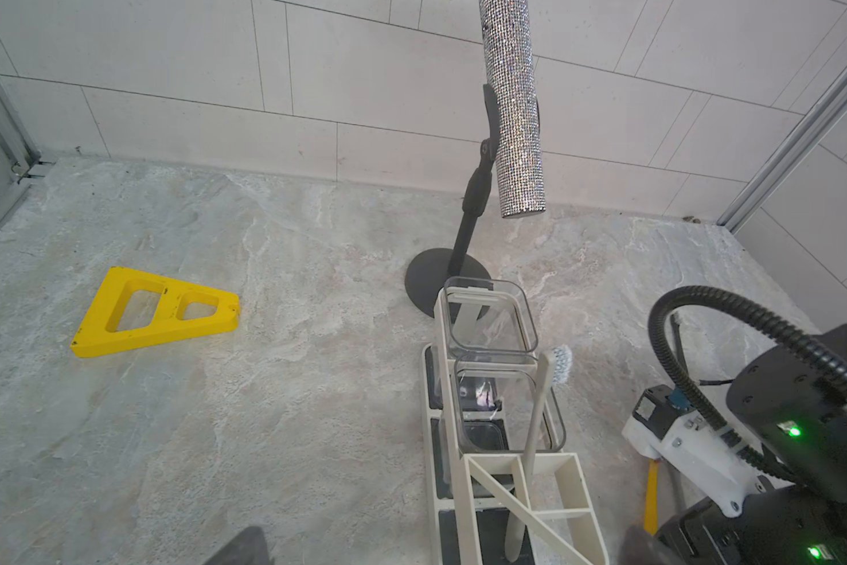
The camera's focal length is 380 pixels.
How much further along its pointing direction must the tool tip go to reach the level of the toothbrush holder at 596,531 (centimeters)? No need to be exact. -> 9
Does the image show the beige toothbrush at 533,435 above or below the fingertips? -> above
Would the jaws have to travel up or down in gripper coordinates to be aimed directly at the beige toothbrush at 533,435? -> down
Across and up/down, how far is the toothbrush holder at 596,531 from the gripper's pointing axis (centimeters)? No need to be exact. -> right 9, then down 12
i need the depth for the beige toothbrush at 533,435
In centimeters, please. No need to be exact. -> 24
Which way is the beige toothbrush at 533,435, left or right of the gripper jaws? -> right
